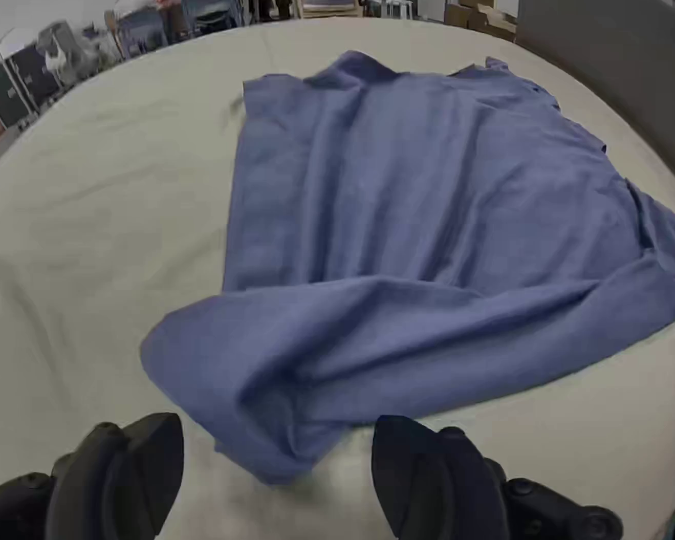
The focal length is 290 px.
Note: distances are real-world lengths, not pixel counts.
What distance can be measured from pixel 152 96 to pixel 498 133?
0.548 meters

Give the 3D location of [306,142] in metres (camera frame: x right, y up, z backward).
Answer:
(-0.026, 0.124, -0.264)

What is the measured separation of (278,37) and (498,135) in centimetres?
64.4

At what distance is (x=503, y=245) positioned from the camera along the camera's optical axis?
0.622 ft

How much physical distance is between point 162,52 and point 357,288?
1.149 meters

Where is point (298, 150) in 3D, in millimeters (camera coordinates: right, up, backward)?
(-33, 111, -255)

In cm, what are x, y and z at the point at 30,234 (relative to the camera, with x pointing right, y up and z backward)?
(-34.4, 5.2, -20.2)

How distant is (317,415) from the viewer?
13.4 centimetres

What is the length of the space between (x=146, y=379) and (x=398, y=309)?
0.150 m

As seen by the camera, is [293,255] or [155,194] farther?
[155,194]

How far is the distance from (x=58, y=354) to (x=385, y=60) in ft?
2.033

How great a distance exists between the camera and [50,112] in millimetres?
554

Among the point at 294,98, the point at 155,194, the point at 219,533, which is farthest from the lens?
the point at 294,98

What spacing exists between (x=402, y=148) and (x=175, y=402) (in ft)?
0.894

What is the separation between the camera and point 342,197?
0.216m

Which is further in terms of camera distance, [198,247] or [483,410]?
[198,247]

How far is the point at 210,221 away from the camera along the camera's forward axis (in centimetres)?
20.5

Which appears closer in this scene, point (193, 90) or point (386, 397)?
point (386, 397)

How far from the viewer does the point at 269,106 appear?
314 mm

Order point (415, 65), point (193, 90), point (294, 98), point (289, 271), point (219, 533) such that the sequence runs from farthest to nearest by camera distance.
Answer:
point (415, 65) > point (193, 90) > point (294, 98) > point (289, 271) > point (219, 533)

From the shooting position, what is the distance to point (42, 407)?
0.359 ft

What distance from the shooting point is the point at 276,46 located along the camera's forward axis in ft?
1.742

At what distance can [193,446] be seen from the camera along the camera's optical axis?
119 mm
